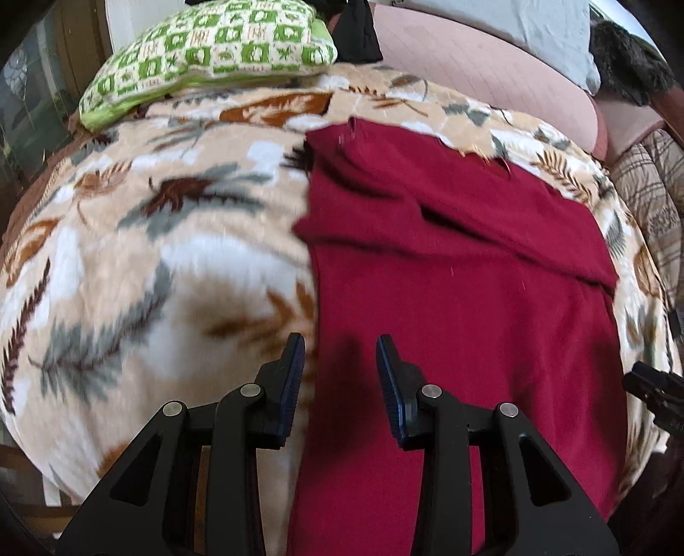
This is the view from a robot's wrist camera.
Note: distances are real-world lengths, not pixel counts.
The straight-line distance between the spot at x=458, y=89 and the spot at x=511, y=394 is 21.4 inches.
The segment joining the spot at x=350, y=241 and the spot at x=385, y=196 has a length of 1.7 inches.
The depth of the spot at x=509, y=281 is 7.3 inches.
